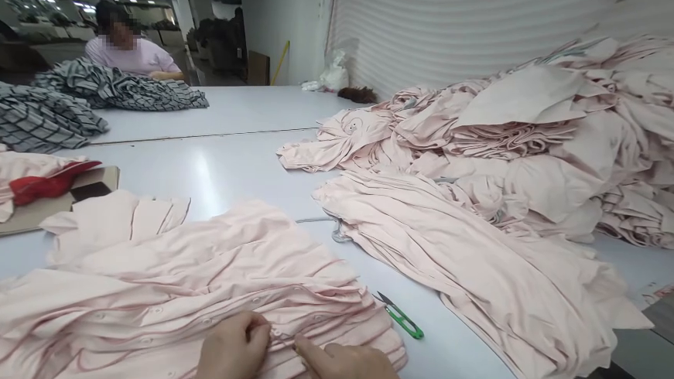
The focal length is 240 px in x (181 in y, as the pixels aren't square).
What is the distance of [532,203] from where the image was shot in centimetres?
60.1

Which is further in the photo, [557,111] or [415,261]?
[557,111]

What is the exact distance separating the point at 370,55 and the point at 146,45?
1519mm

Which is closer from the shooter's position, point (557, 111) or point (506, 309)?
point (506, 309)

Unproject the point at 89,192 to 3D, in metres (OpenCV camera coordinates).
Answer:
(-0.681, 0.007, 0.582)

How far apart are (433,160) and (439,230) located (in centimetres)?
39.0

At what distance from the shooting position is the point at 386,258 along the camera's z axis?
19.60 inches

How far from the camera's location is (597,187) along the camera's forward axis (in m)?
0.610

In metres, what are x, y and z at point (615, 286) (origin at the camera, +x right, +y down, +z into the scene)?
(0.545, 0.259, 0.533)

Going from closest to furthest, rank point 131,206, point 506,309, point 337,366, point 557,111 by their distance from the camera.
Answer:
point 337,366 → point 506,309 → point 131,206 → point 557,111

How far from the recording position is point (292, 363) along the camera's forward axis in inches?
11.33

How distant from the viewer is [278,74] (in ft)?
8.752

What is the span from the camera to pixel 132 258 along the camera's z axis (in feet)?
1.091

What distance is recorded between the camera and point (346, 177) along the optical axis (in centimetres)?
70.7

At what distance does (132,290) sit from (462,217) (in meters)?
0.599

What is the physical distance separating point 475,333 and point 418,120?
712mm

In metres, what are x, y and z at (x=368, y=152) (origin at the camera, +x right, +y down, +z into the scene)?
(0.103, -0.167, 0.886)

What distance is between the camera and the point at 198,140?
1835 millimetres

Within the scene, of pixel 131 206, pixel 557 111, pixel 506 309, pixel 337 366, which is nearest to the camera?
pixel 337 366

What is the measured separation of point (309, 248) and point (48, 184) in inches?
28.33

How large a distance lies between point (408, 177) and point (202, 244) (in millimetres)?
498

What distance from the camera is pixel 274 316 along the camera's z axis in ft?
1.132

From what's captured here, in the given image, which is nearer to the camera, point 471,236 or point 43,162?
point 471,236
